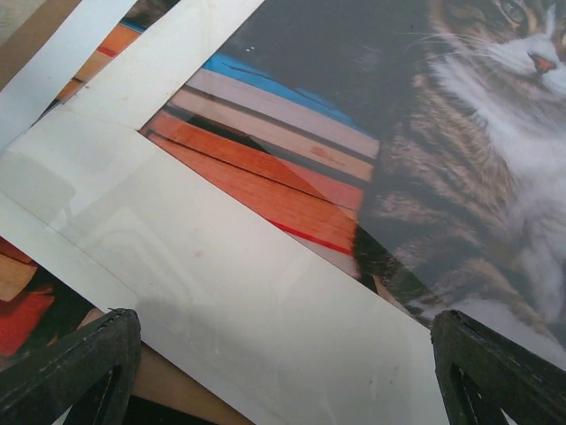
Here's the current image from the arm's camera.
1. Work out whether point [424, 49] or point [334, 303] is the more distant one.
point [424, 49]
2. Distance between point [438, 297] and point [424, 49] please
0.101 metres
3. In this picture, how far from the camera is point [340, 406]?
0.099 metres
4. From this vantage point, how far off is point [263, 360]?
0.100 metres
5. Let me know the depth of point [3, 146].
0.111 metres
